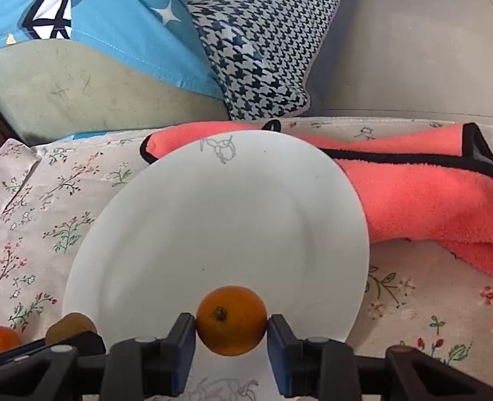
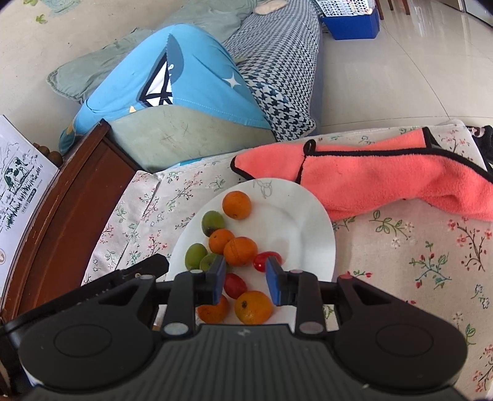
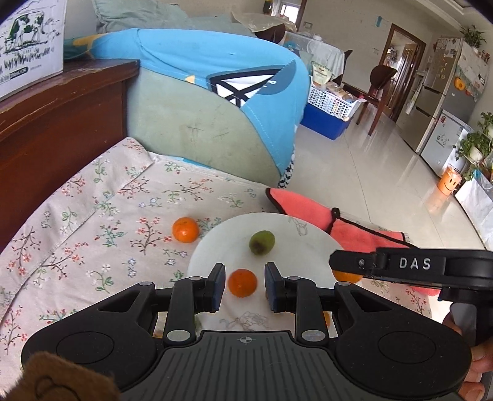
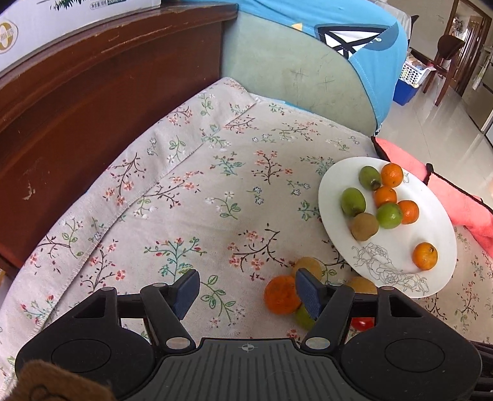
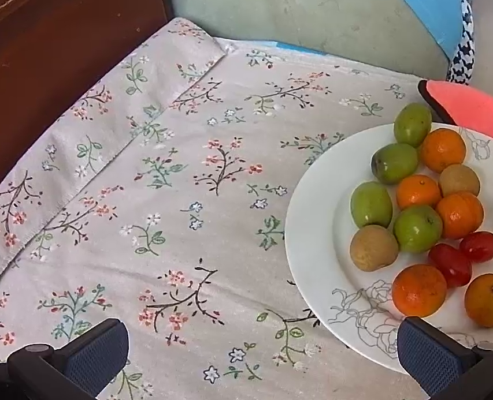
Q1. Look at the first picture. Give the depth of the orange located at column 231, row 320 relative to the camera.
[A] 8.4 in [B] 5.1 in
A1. B

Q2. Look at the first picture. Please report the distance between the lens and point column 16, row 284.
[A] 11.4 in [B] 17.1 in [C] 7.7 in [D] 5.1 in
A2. A

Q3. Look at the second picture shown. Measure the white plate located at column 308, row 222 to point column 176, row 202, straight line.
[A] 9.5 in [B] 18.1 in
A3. A

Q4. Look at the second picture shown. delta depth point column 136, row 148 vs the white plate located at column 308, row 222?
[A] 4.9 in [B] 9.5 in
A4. B

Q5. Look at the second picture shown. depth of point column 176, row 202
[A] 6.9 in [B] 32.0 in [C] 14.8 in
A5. C

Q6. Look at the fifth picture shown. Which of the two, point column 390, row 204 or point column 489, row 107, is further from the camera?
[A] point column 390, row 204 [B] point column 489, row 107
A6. B

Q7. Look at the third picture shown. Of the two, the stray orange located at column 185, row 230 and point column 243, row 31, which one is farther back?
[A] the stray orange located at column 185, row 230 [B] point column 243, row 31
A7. B

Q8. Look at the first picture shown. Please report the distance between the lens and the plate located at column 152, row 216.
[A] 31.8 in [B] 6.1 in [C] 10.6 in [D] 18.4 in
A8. C

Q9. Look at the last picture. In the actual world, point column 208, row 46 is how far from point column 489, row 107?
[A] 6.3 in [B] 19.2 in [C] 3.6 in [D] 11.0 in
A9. D

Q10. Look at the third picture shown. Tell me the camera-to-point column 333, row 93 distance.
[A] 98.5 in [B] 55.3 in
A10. B

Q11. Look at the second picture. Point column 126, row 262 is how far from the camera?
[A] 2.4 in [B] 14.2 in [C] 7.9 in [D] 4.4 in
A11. B

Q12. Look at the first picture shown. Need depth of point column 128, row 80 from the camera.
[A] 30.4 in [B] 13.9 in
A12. B

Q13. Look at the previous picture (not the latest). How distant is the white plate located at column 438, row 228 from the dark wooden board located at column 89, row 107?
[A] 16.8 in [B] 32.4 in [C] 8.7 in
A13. A

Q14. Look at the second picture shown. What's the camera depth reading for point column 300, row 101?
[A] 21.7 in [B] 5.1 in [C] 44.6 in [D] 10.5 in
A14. A

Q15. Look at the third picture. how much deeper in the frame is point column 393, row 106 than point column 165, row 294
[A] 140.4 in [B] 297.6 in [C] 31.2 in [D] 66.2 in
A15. A

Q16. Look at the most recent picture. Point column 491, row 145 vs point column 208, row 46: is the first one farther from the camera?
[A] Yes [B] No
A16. B

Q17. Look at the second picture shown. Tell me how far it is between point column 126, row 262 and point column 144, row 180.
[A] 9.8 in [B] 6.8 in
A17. B

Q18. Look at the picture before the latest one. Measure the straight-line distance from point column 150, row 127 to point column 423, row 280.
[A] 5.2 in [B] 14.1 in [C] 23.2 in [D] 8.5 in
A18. B

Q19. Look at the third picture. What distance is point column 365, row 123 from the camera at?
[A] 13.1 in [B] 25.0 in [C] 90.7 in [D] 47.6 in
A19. C

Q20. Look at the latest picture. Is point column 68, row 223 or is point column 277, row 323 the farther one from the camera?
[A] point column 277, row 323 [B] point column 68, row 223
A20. B

